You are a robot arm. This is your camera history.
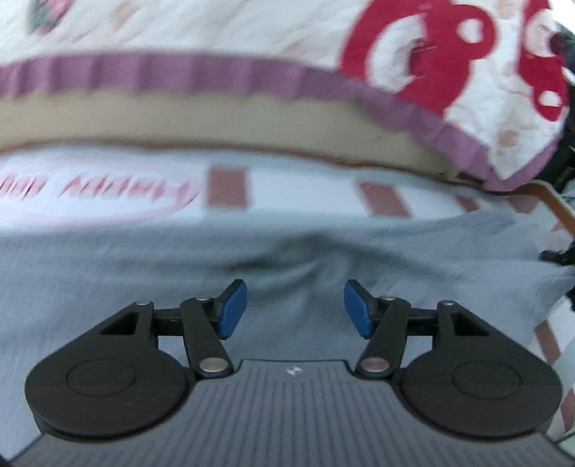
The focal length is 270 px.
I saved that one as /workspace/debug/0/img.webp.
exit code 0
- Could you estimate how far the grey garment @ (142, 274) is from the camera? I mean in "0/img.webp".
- 7.2 inches.
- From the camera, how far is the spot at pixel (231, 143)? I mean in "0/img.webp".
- 12.1 inches.
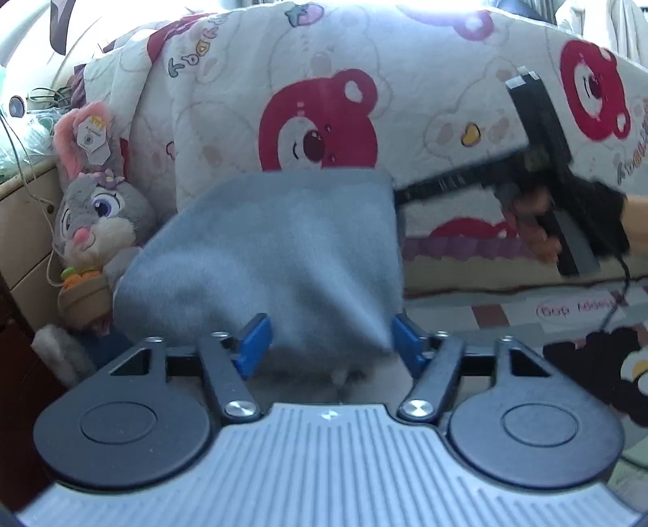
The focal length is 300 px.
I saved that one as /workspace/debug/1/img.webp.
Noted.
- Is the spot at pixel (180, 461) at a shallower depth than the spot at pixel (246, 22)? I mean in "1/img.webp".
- Yes.
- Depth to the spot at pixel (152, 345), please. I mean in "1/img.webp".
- 3.3 inches.
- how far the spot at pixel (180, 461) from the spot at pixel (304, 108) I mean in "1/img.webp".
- 19.8 inches.
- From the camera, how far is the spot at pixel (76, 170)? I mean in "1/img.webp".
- 16.6 inches.
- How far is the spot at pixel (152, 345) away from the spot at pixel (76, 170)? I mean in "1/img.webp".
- 22.8 inches.
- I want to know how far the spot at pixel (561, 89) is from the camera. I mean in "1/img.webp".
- 14.7 inches.
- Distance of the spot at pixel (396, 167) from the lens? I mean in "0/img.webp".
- 15.2 inches.
